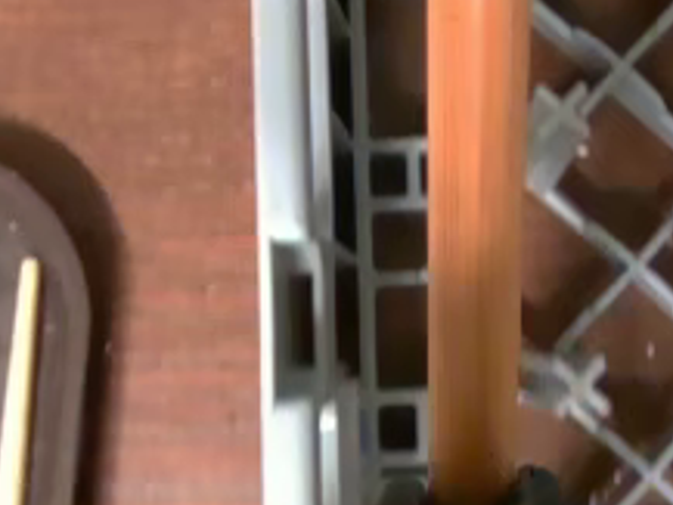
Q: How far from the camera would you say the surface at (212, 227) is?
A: About 29.1 centimeters
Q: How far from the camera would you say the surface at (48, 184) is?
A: About 29.7 centimeters
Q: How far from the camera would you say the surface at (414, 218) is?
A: About 27.1 centimeters
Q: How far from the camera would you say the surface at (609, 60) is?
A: About 26.7 centimeters
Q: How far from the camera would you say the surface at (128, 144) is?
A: About 29.6 centimeters
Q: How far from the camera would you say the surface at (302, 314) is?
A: About 19.2 centimeters
